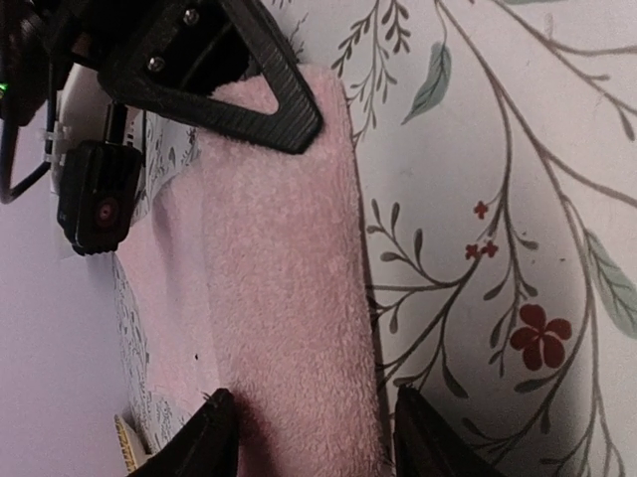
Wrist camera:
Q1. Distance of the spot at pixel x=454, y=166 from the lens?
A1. 86 millimeters.

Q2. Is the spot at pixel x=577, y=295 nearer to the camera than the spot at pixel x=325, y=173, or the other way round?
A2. The spot at pixel x=577, y=295.

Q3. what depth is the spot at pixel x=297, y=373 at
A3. 95 millimeters.

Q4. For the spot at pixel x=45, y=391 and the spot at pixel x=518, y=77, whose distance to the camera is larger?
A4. The spot at pixel x=45, y=391.

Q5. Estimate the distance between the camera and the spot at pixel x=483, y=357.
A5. 78 millimeters.

